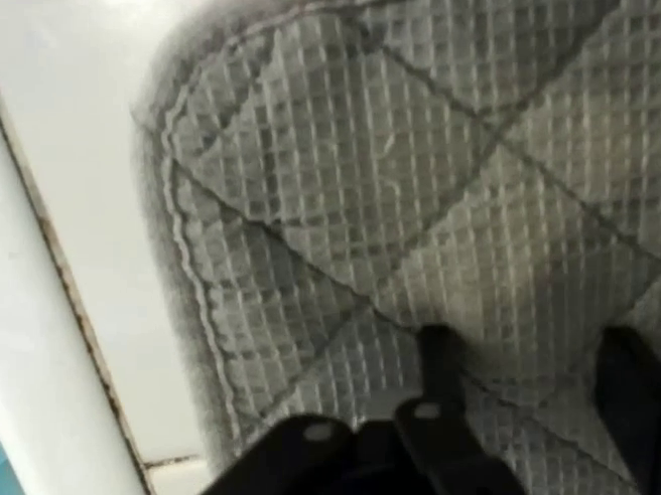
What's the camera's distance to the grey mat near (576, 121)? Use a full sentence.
The grey mat near (576, 121) lies at roughly 5.3 in from the camera.
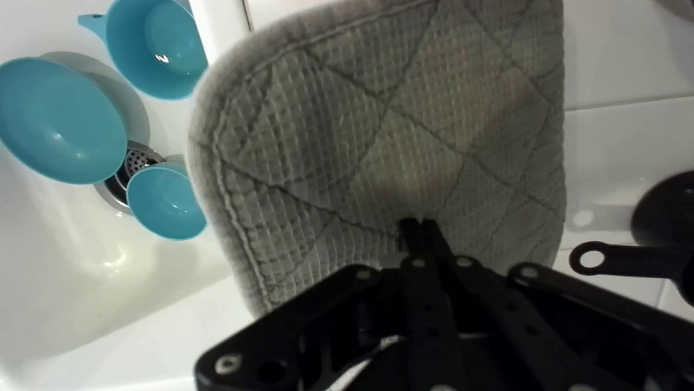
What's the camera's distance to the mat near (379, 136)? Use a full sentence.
The mat near (379, 136) lies at roughly 5.8 in from the camera.
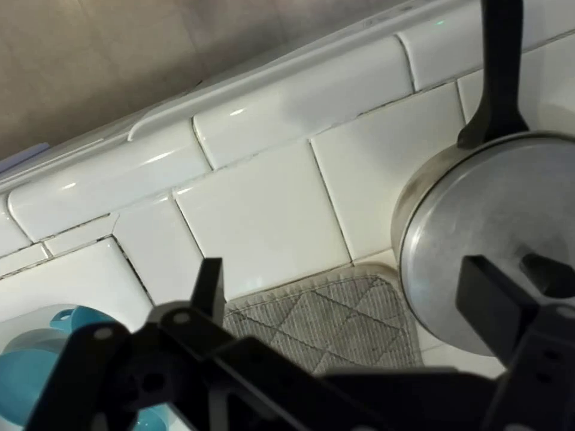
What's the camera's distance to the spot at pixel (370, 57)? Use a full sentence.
The spot at pixel (370, 57) lies at roughly 12.0 in from the camera.
